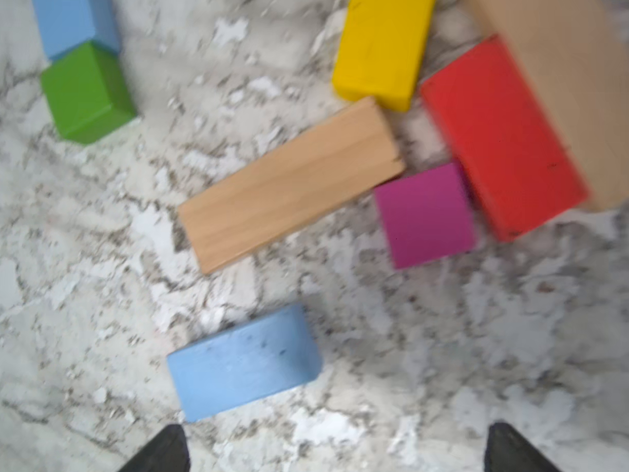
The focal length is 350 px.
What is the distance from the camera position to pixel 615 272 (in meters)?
0.121

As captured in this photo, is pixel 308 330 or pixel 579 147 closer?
pixel 579 147

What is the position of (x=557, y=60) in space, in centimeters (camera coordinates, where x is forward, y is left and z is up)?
(11.2, -8.0, 5.3)

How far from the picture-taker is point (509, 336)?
0.426 ft

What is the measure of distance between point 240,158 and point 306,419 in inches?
4.36

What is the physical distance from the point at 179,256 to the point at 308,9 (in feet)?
0.377

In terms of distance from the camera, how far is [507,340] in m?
0.130

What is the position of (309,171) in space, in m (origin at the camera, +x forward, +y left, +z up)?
(0.133, 0.001, 0.023)

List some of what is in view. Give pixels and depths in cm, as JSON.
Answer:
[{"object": "magenta cube", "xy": [423, 213], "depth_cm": 12.3}, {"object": "loose light-blue bar", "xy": [244, 363], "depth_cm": 14.0}]

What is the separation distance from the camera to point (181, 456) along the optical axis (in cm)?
9.4

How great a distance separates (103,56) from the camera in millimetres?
159

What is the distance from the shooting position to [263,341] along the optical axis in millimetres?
138

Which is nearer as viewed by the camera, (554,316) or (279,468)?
(554,316)

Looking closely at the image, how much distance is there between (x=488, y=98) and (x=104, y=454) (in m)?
0.228

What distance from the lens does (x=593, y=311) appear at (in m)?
0.123

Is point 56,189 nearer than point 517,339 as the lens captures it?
No

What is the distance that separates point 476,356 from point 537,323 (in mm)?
25

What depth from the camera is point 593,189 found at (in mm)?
110
